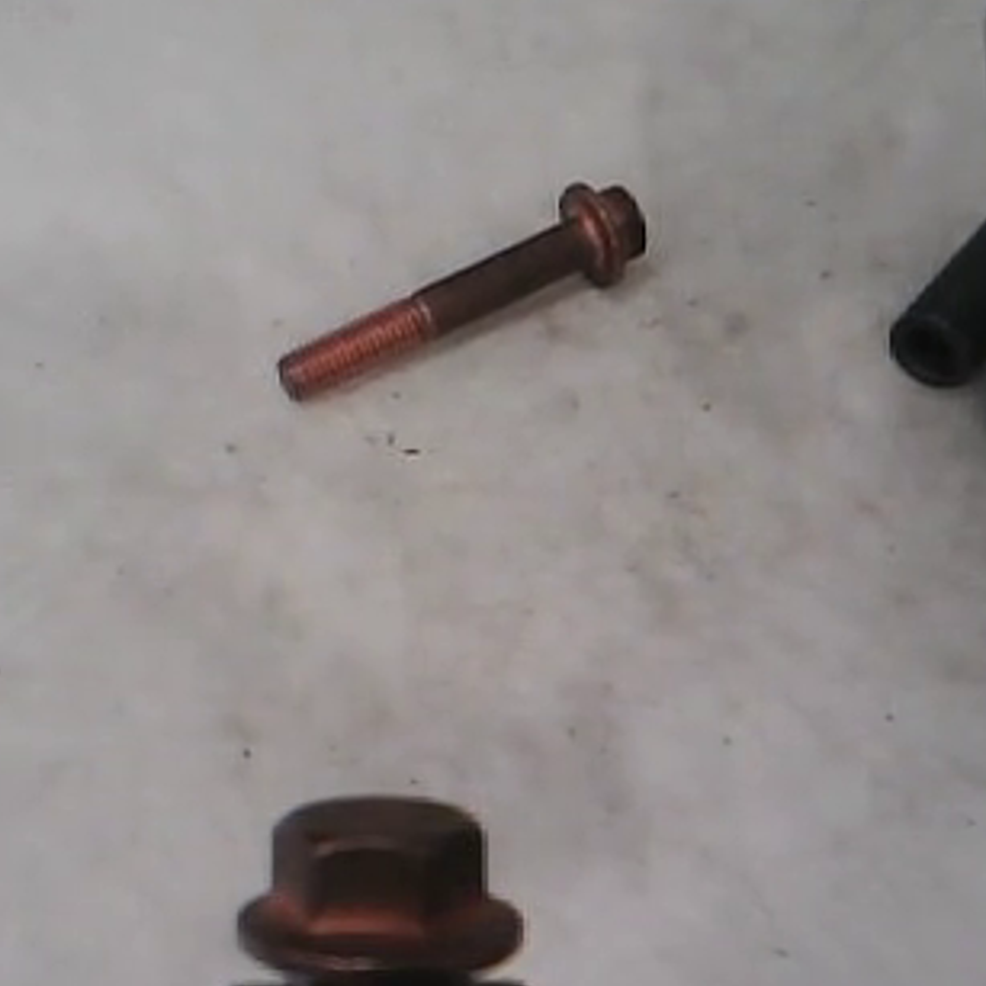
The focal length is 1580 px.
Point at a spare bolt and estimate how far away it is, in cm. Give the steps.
Location: (464, 290)
Edges: (318, 397), (636, 210)
Span in pixels = sqrt((636 - 318)^2 + (397 - 210)^2) = 369 px
Physical span ≈ 6.7 cm
Depth = focal length * physical span / span in pixels = 1580 * 6.7 / 369 = 28.7 cm
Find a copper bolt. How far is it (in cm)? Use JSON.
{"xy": [383, 891], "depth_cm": 10.6}
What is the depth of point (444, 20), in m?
0.310
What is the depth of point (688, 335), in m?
0.298
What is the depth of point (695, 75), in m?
0.313
